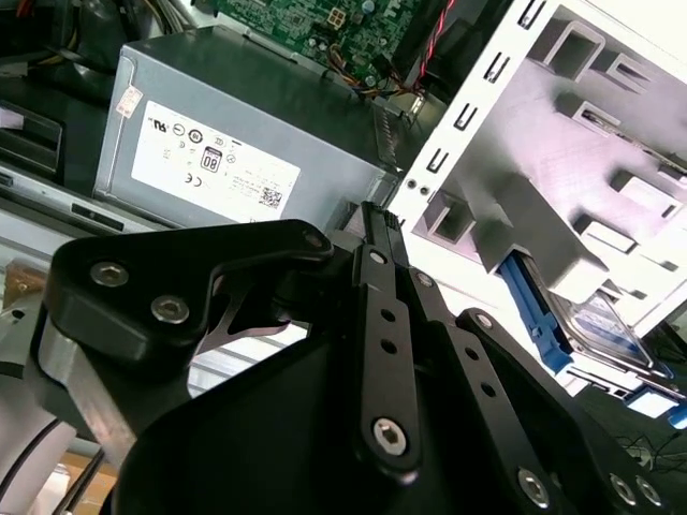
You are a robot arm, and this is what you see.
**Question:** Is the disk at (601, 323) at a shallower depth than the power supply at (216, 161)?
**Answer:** Nope

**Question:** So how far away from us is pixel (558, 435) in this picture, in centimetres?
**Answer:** 9.0

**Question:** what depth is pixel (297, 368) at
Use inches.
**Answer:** 3.1

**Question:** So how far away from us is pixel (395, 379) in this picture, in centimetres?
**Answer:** 7.6

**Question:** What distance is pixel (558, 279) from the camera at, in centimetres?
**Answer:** 25.6

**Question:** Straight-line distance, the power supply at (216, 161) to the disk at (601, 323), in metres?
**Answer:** 0.300

